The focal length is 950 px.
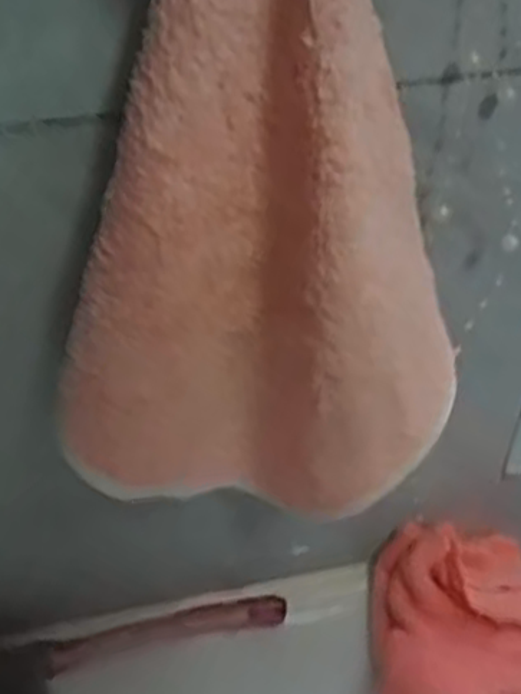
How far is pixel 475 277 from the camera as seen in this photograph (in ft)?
1.483

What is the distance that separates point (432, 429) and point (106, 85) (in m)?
0.214

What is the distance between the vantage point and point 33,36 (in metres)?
0.316

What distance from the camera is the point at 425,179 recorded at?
413 millimetres

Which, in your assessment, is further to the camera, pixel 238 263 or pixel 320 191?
pixel 238 263

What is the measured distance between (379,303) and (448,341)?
64 millimetres

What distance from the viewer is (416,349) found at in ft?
1.346

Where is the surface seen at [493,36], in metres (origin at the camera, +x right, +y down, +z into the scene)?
(0.090, -0.120, 0.360)

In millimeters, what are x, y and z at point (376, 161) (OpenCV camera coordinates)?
(43, -70, 351)

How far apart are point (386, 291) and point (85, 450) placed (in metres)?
0.145

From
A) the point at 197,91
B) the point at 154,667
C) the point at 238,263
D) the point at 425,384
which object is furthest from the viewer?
the point at 154,667

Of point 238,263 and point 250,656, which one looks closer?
point 238,263

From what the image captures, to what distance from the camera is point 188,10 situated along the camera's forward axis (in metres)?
0.296

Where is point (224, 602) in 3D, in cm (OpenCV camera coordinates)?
(-2.2, 15.4, 59.0)

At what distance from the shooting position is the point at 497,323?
19.27 inches

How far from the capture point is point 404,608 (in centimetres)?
58.2

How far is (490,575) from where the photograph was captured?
61.4 centimetres

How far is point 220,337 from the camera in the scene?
0.409m

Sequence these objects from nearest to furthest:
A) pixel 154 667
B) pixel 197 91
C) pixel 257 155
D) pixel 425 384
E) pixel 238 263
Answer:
pixel 197 91 < pixel 257 155 < pixel 238 263 < pixel 425 384 < pixel 154 667

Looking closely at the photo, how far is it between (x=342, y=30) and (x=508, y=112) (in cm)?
12.7

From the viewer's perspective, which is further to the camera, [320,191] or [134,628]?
[134,628]

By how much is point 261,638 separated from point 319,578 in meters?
0.053

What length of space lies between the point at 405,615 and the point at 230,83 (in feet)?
1.221
